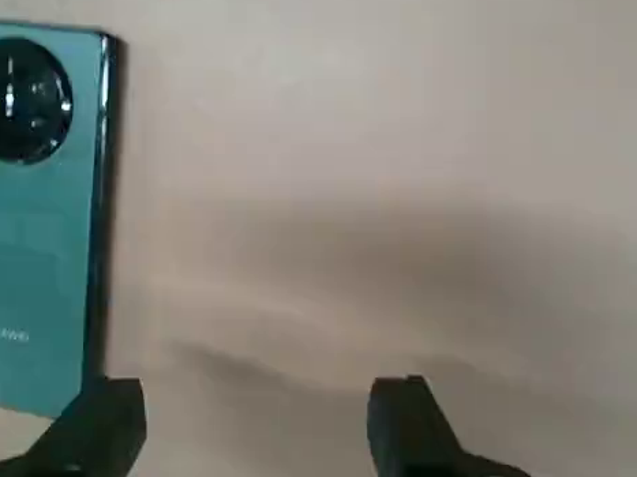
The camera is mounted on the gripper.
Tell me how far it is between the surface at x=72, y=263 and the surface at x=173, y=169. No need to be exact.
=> That's roughly 5 centimetres.
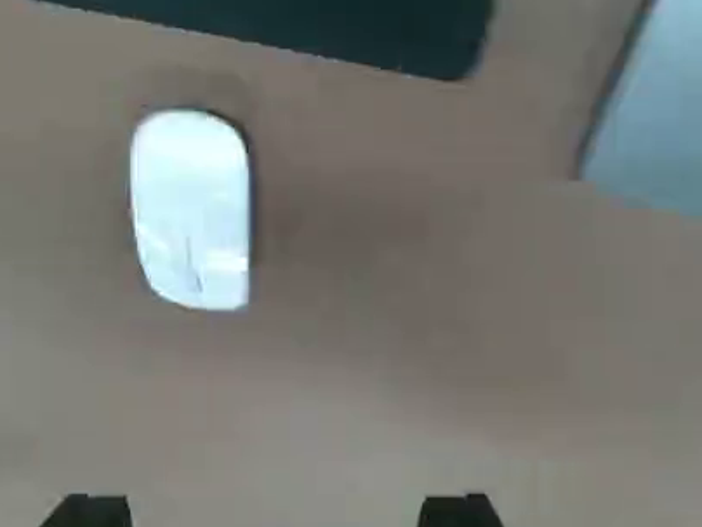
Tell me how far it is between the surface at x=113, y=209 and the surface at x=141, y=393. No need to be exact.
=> That's roughly 13 centimetres.
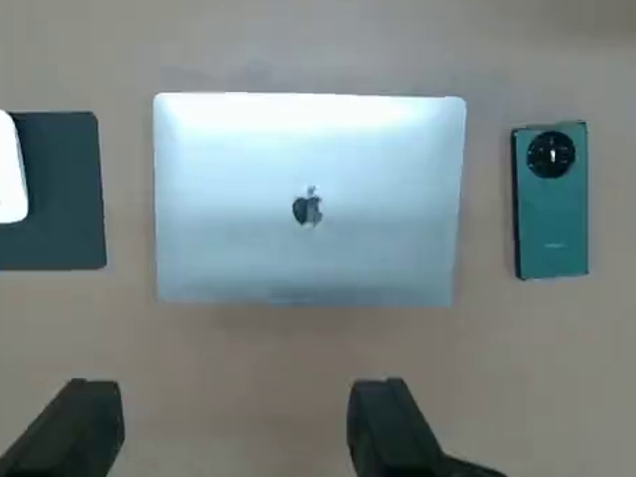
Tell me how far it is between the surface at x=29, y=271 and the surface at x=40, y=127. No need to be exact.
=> That's roughly 15 centimetres.
